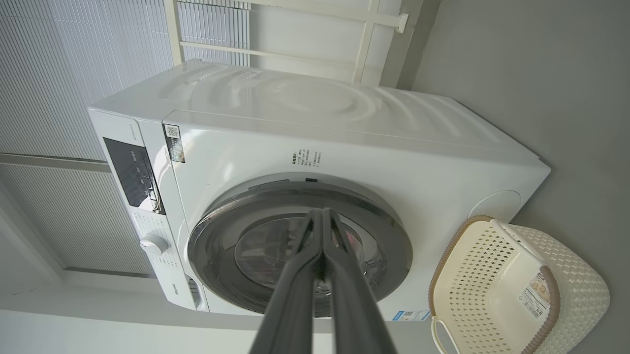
**Question:** i need the depth for pixel (405, 317)
**Answer:** 69.6 centimetres

**Question:** Please determine whether pixel (78, 84) is closer to the camera than pixel (437, 223). (Y/N)
**Answer:** N

**Question:** Which sits in front relative to the camera, pixel (70, 255) or pixel (76, 163)?
**Answer:** pixel (76, 163)

**Question:** If you stretched a string from pixel (423, 140) straight to pixel (437, 223), how long would it be?
**Answer:** 17.3 centimetres

**Question:** Which object lies further away from the lens, pixel (195, 299) or pixel (423, 140)?
**Answer:** pixel (195, 299)

**Question:** Not the pixel distance, the real one: how far is pixel (405, 317) from pixel (195, 299)?
**Answer:** 59.5 centimetres

